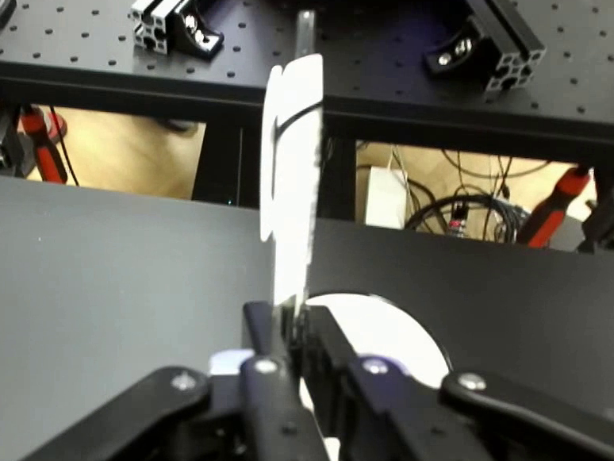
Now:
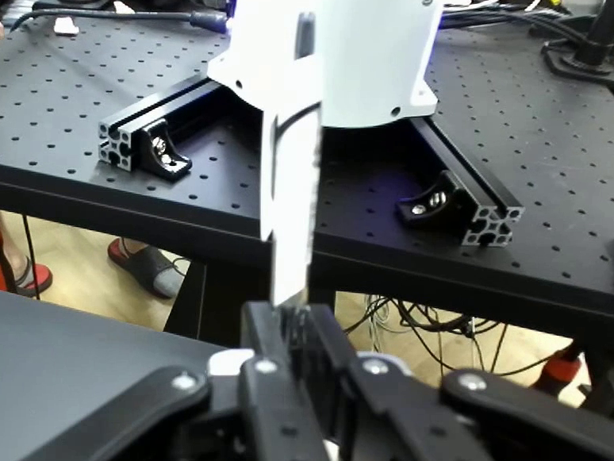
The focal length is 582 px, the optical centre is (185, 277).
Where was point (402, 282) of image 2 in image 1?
[429, 132]
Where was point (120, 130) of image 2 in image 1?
[154, 15]
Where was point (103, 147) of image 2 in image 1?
[137, 32]
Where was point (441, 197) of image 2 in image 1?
[467, 44]
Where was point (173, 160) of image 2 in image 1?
[205, 36]
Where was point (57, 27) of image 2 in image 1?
out of view
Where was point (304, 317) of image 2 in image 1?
on the gripper
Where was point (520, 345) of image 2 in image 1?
hidden
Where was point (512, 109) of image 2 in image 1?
out of view
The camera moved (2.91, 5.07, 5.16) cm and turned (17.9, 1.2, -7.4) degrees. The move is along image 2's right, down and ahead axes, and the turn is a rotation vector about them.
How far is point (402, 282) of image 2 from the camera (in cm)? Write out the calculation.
Match in image 1: (429, 132)
Lens distortion: small
Without the rotation = (429, 132) rotated by (-17.9, -1.2, 7.4) degrees = (415, 348)
Parallax in y = 348 - 282 = 66 px
Pixels from centre = 348 - 277 = 71 px
Depth = (focal length * move down - pixels from centre * move ahead) / parallax = (582 * 5.07 - 71 * 5.16) / 66 = (2950.74 - 366.36) / 66 = 2584.38 / 66 = 39.2 cm
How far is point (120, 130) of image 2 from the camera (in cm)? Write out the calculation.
Match in image 1: (154, 15)
Lens distortion: small
Without the rotation = (154, 15) rotated by (-17.9, -1.2, 7.4) degrees = (165, 209)
Parallax in y = 209 - 130 = 79 px
Pixels from centre = 209 - 277 = -68 px
Depth = (focal length * move down - pixels from centre * move ahead) / parallax = (582 * 5.07 - (-68) * 5.16) / 79 = (2950.74 - (-350.88)) / 79 = 3301.62 / 79 = 41.8 cm
